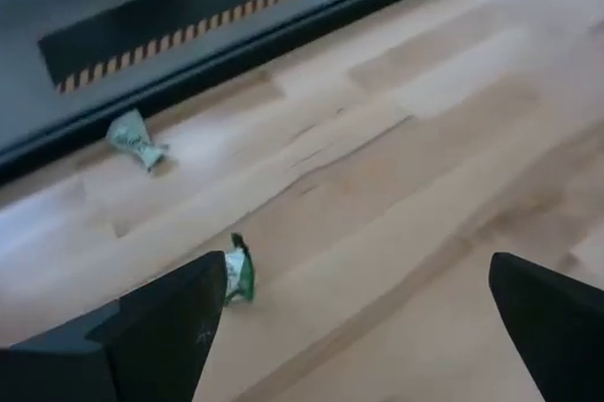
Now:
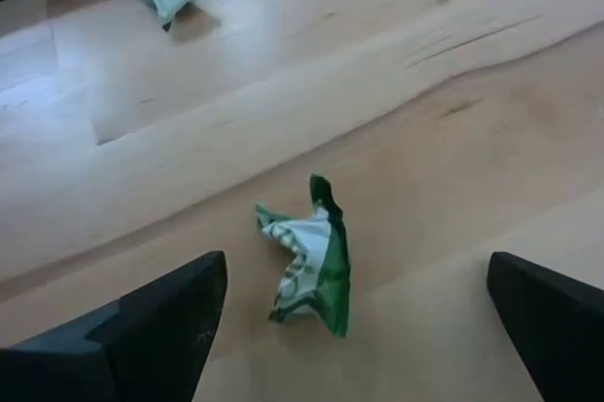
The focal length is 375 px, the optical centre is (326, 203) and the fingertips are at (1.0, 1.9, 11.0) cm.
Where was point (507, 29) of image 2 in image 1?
[329, 147]
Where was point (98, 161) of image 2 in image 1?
[117, 245]
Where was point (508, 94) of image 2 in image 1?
[332, 179]
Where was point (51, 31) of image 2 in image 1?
[80, 180]
